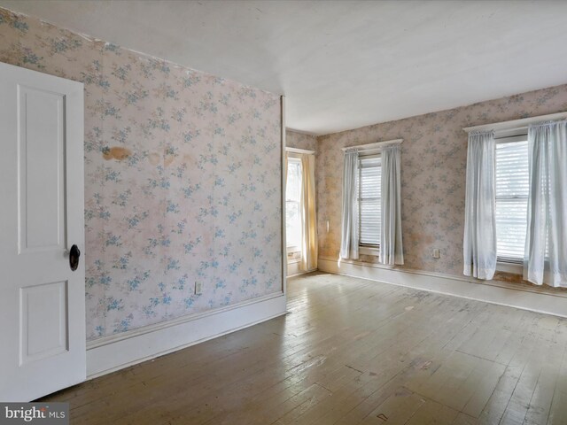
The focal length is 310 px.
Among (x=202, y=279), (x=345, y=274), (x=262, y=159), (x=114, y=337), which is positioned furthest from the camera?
(x=345, y=274)

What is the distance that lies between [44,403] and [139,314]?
2.50 feet

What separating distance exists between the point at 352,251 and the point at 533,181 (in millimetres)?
2666

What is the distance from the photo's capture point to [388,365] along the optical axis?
2.45m

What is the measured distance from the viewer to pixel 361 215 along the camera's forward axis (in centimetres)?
536

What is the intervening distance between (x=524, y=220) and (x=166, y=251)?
4003mm

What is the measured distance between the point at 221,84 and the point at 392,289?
11.8 feet

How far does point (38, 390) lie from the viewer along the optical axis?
6.45 ft

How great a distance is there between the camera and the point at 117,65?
246 centimetres

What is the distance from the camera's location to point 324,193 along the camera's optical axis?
233 inches

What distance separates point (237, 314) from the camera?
126 inches

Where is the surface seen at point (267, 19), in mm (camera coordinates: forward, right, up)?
(2146, -112, 1316)

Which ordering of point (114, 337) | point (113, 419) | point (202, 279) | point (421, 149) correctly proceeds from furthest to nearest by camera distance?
point (421, 149)
point (202, 279)
point (114, 337)
point (113, 419)

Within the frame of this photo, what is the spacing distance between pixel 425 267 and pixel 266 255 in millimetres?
2536

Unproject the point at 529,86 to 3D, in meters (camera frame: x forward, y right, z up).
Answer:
(3.49, 2.73, 1.40)

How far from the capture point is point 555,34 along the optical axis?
2373 millimetres

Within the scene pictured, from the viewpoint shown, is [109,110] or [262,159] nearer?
[109,110]

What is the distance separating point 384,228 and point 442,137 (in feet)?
5.04

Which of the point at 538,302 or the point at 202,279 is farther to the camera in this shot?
the point at 538,302

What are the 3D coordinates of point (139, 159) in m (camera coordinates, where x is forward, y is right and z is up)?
(2.57, -1.18, 0.43)

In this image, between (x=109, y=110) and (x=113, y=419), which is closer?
(x=113, y=419)

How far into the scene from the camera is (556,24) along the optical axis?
2.24 m

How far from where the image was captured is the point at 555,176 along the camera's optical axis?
3.42 meters
